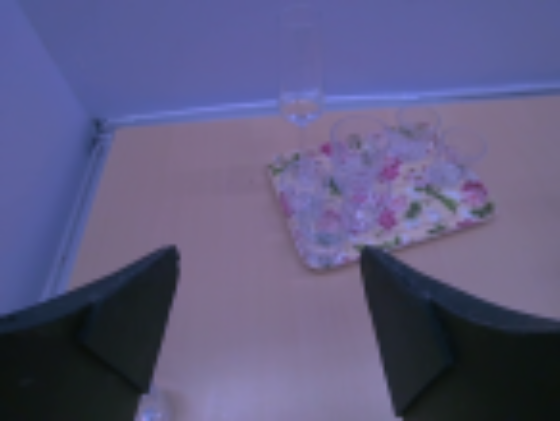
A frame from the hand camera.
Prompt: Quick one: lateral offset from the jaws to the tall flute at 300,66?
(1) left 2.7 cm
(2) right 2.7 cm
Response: (2)

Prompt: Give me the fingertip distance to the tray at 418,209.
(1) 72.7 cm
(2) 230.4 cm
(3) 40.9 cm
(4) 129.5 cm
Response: (3)

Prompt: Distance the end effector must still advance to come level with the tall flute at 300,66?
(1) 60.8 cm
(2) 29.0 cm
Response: (2)

